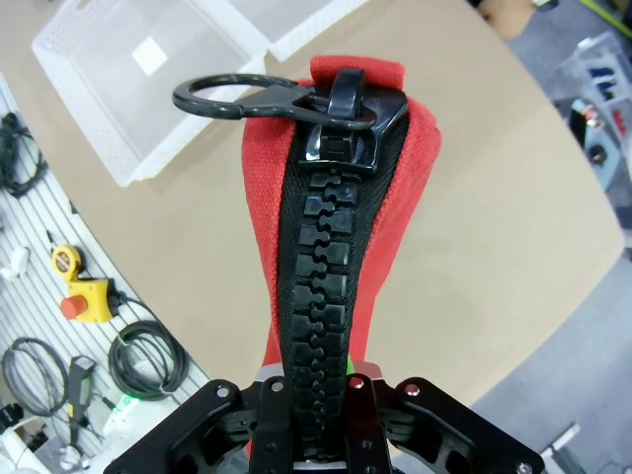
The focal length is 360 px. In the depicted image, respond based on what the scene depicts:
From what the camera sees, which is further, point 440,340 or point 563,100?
point 563,100

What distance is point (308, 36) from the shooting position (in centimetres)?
36.7

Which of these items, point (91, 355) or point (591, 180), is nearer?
point (591, 180)

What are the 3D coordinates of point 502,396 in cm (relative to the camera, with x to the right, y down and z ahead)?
(87.4, 71.5, 142.8)

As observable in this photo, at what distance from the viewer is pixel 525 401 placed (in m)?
1.431

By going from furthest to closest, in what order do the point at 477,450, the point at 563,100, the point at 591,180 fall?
1. the point at 563,100
2. the point at 591,180
3. the point at 477,450

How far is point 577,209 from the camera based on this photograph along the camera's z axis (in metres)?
0.407

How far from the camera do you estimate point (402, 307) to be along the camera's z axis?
0.430 m

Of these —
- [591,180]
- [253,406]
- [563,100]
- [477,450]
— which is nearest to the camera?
[477,450]

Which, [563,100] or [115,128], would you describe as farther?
[563,100]

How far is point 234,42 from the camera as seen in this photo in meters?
0.390

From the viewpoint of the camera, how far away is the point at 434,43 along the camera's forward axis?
38.7 cm

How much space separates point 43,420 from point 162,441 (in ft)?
2.901

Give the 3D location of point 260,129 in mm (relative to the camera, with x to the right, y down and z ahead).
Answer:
(-17, -35, 104)

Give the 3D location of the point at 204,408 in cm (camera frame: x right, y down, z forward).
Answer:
(-3.5, 5.2, 10.3)

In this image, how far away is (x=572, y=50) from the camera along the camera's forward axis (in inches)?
46.94

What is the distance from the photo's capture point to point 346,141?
0.300 ft

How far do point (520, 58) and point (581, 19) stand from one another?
0.552 metres

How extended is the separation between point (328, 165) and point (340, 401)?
0.223 feet

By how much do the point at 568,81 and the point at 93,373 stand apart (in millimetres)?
1973

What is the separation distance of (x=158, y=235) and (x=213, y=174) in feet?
0.351

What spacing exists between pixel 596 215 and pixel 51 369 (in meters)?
1.053

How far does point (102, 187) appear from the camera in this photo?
1.386 feet
